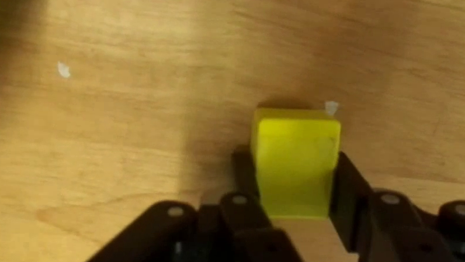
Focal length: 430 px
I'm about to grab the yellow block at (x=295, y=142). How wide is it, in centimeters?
2.9 cm
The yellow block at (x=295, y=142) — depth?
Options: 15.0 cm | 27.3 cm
15.0 cm
